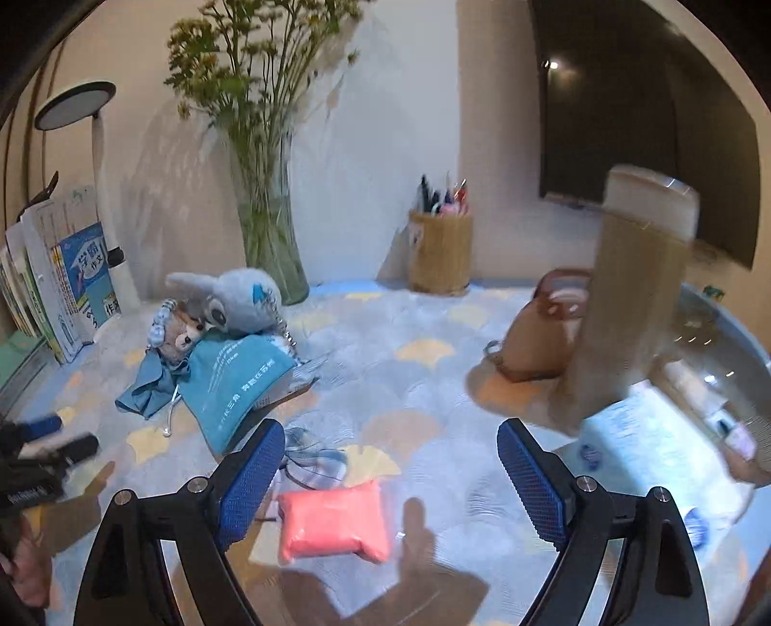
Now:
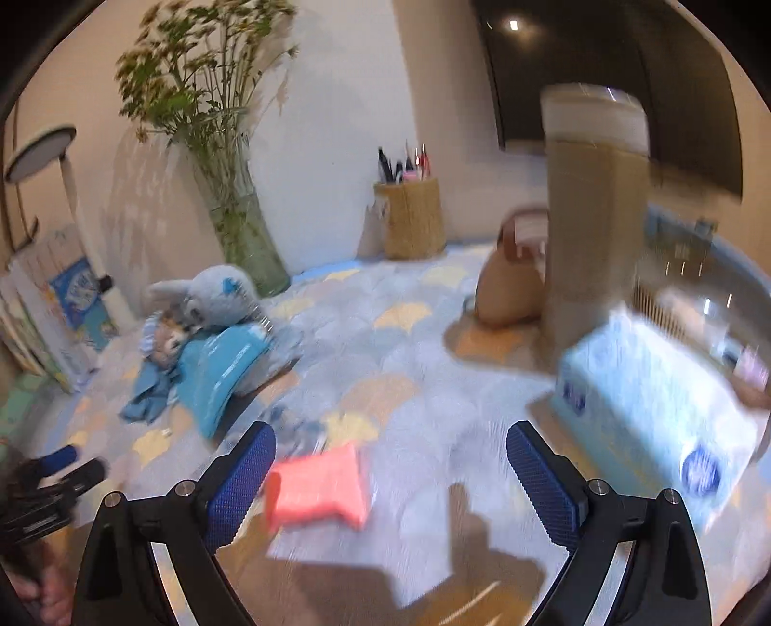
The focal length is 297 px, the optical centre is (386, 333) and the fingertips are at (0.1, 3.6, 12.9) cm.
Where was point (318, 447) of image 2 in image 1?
[339, 477]
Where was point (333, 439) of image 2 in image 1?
[353, 470]
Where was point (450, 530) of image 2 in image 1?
[467, 570]
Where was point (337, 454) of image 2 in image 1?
[358, 487]
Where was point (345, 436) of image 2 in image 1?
[366, 468]
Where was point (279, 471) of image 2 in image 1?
[297, 496]
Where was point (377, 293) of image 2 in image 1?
[400, 323]
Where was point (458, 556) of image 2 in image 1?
[474, 594]
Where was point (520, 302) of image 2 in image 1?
[545, 357]
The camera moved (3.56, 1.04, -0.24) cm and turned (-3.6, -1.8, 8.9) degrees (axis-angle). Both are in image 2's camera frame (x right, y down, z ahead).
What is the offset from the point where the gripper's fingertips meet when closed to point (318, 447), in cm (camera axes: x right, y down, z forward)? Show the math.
Same point in image 1: (339, 477)
Lens distortion: small
With the camera's turn undone = (339, 477) rotated by (3.6, 1.8, -8.9) degrees = (370, 459)
Disparity in x = 370 - 318 = 52 px
Pixels from centre = 370 - 386 = -16 px
Depth = (focal length · move right - pixels from centre · move ahead) / disparity = (297 · 3.56 - (-16) · (-0.24)) / 52 = (1057.32 - 3.84) / 52 = 1053.48 / 52 = 20.3 cm
Right of the camera ≈ -5.0 cm
Down from the camera ≈ 8.4 cm
Offset = (right, down, depth) - fingertips = (-5.0, 8.4, 20.3) - (0.1, 3.6, 12.9) = (-5.1, 4.8, 7.4) cm
Between the fingers? no
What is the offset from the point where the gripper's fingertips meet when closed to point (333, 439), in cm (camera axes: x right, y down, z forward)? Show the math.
Same point in image 1: (353, 470)
Lens distortion: small
With the camera's turn undone = (353, 470) rotated by (3.6, 1.8, -8.9) degrees = (383, 450)
Disparity in x = 383 - 333 = 50 px
Pixels from centre = 383 - 386 = -3 px
Depth = (focal length · move right - pixels from centre · move ahead) / disparity = (297 · 3.56 - (-3) · (-0.24)) / 50 = (1057.32 - 0.72) / 50 = 1056.6 / 50 = 21.1 cm
Right of the camera ≈ -4.0 cm
Down from the camera ≈ 8.0 cm
Offset = (right, down, depth) - fingertips = (-4.0, 8.0, 21.1) - (0.1, 3.6, 12.9) = (-4.1, 4.4, 8.2) cm
Between the fingers? no
